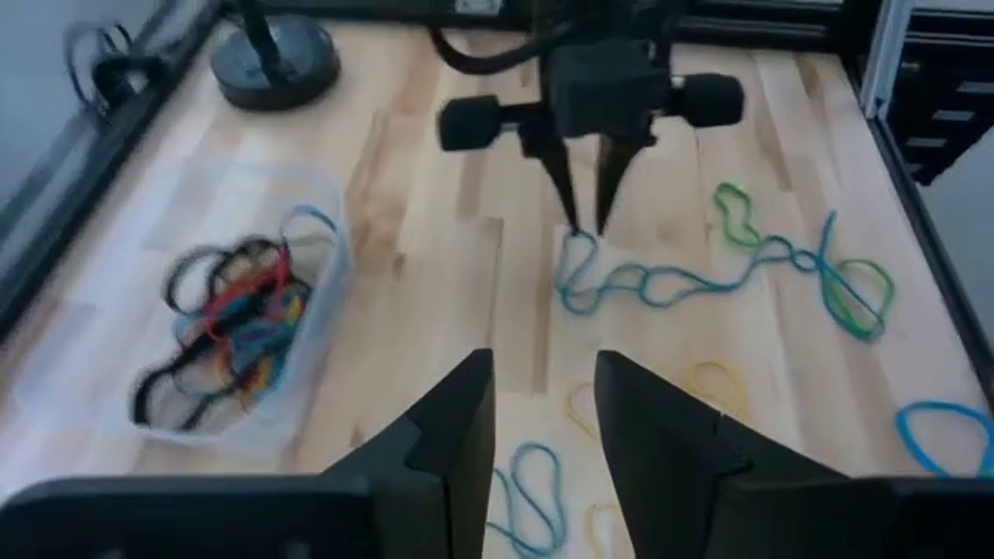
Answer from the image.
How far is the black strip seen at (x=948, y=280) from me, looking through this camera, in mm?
409 mm
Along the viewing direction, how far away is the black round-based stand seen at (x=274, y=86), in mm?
493 mm
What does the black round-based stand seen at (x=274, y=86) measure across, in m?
0.123 m
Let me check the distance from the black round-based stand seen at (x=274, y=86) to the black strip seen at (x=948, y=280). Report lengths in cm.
62.8 cm
